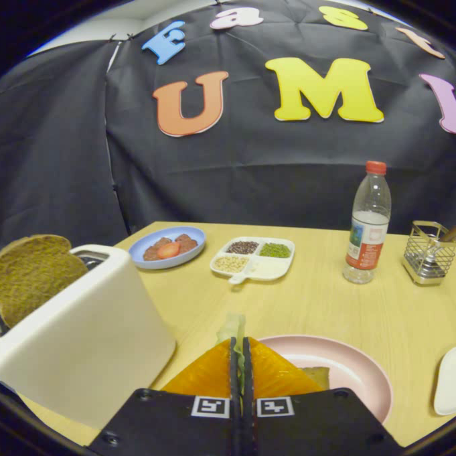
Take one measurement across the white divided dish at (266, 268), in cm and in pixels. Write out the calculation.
True size ≈ 16.1 cm
Edge pixels: (215, 255), (291, 261)
Size in pixels = √((291 − 215)² + (261 − 255)²) = 76 px
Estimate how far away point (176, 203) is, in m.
0.79
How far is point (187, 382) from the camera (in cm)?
8.0
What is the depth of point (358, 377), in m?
0.16
